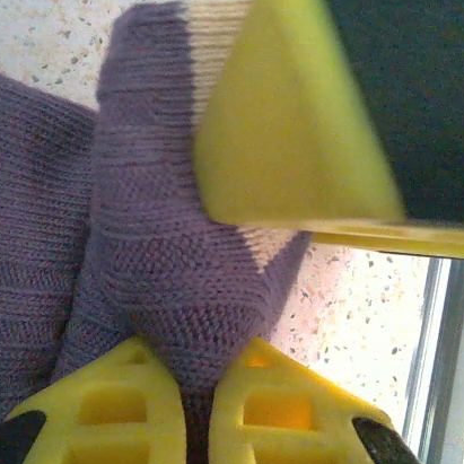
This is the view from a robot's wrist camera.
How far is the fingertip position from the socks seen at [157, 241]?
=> approx 36 millimeters
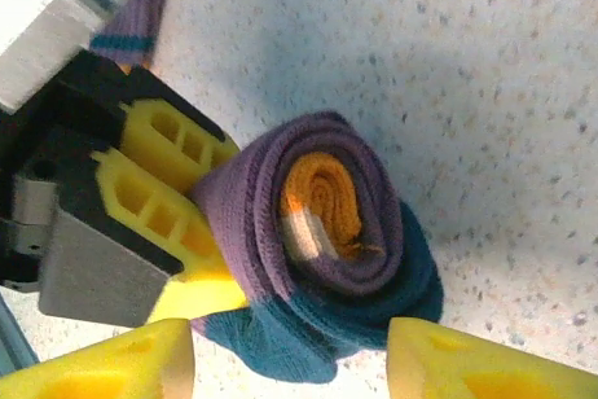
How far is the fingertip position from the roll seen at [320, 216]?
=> approx 40 millimeters
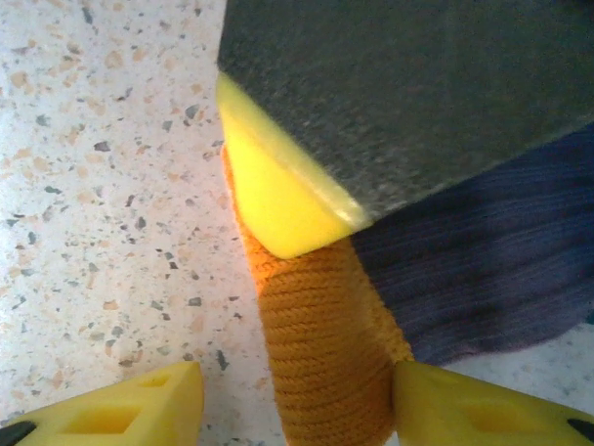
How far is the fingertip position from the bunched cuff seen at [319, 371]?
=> approx 13 millimeters
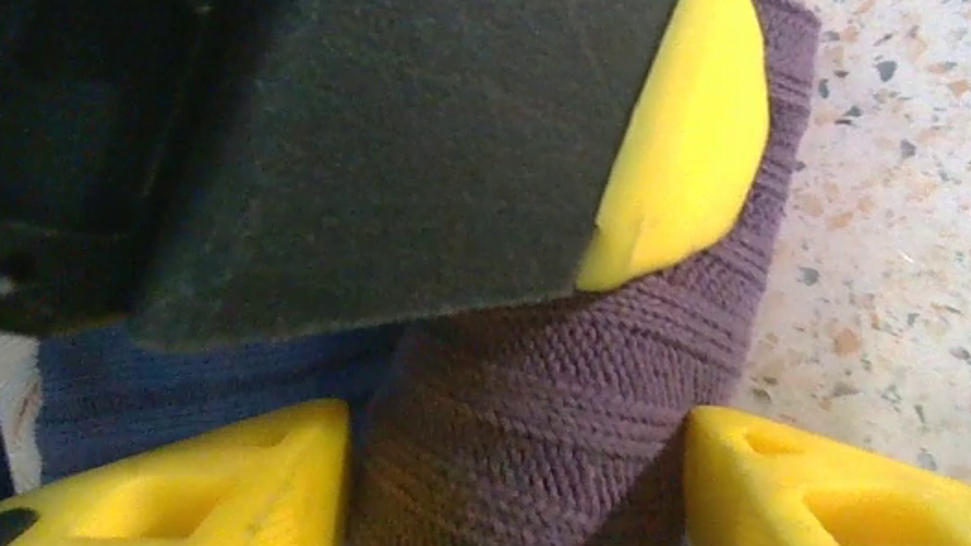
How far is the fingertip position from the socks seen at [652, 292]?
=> approx 29 millimeters
